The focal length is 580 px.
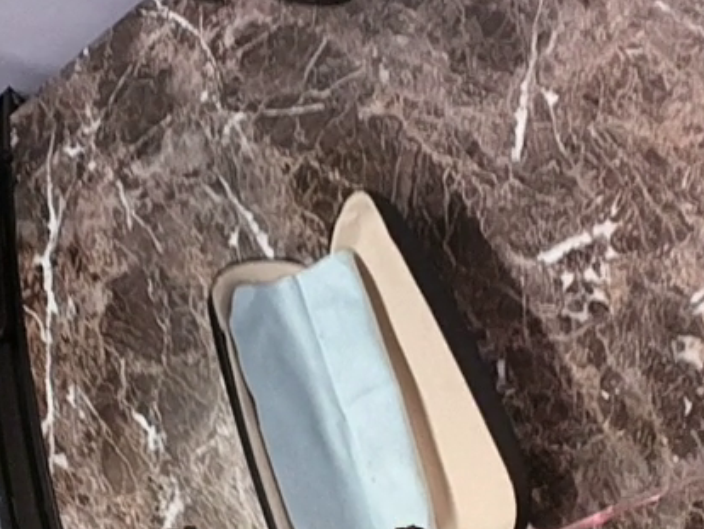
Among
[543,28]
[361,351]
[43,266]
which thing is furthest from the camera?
[43,266]

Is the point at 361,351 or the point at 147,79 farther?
the point at 147,79

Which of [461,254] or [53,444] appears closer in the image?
[461,254]

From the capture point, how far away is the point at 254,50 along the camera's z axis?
38.5 cm

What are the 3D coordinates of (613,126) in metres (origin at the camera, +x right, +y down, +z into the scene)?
(0.129, -0.066, 0.263)

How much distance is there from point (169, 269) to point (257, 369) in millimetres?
117

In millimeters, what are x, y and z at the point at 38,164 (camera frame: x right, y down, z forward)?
(-265, -86, 440)

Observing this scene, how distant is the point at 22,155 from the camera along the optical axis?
0.458 meters

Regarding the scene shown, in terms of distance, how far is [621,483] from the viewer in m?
0.203

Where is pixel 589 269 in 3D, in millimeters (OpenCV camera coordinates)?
(104, 2, 243)

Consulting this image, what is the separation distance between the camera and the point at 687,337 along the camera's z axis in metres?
0.214

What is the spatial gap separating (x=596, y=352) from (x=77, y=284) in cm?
31.5

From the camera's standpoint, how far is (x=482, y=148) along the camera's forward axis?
0.286 m

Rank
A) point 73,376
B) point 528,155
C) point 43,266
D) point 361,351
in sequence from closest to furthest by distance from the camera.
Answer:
point 361,351, point 528,155, point 73,376, point 43,266

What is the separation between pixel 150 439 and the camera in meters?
0.291

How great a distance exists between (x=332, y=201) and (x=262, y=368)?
102 mm

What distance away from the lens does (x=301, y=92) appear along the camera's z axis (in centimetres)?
35.0

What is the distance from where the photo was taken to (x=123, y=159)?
0.393 metres

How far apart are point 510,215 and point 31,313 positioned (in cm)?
32.3

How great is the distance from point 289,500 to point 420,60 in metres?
0.246

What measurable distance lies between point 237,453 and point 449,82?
0.738 feet

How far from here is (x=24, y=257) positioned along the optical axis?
0.398 m

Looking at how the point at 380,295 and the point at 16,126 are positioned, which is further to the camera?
the point at 16,126
